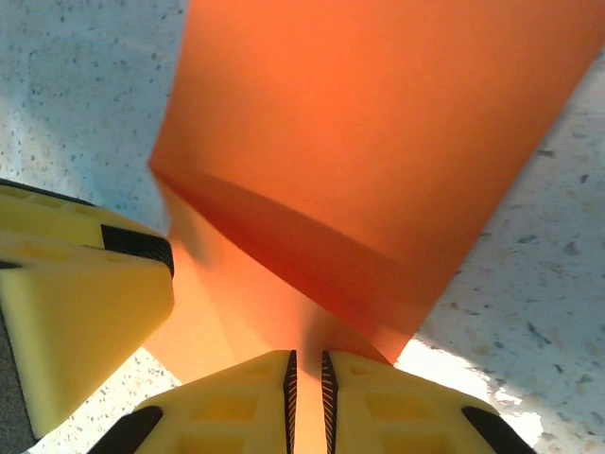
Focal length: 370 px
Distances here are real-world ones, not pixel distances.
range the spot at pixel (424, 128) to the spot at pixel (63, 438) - 267mm
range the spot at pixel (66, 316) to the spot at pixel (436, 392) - 72mm
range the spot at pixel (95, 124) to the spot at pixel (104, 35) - 36mm
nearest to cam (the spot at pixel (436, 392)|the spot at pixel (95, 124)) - the spot at pixel (436, 392)
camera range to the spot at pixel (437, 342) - 102mm
